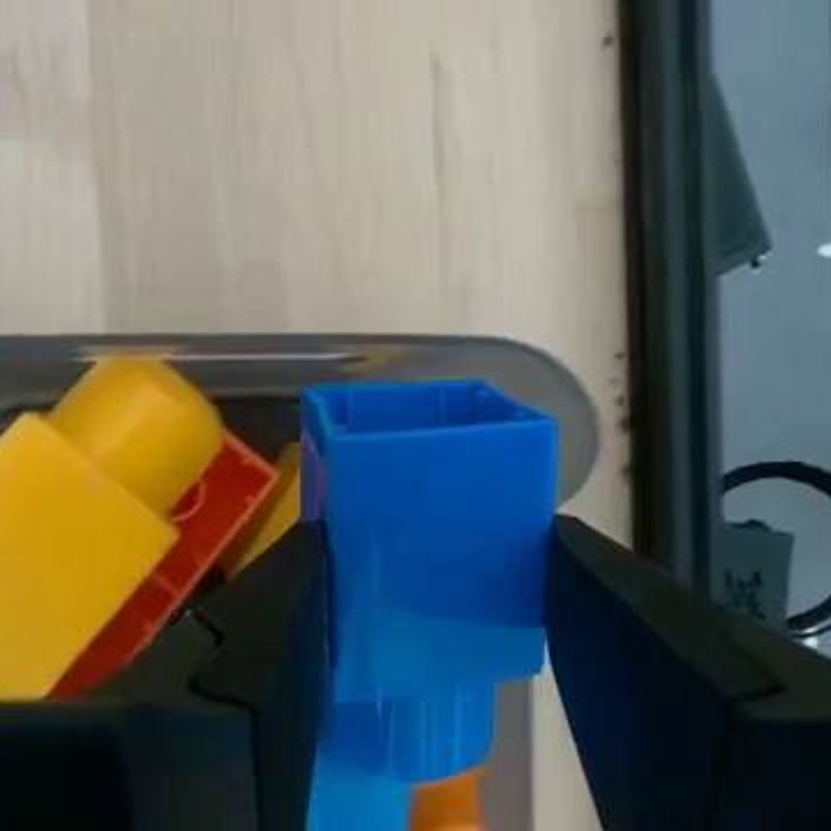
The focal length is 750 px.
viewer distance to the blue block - 3.7 inches.
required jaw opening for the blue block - 1.1 inches.
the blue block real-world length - 1.8 inches.
